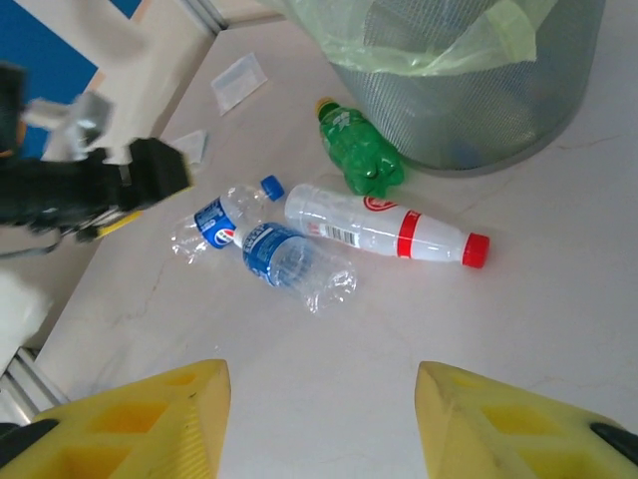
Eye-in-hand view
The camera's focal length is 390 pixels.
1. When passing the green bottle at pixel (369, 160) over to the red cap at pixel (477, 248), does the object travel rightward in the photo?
Yes
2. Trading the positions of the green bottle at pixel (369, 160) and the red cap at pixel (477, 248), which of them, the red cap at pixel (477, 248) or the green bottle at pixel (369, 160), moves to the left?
The red cap
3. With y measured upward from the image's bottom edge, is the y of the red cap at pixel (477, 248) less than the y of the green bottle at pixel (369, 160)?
Yes
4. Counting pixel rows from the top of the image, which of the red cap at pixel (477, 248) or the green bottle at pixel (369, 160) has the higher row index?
The red cap
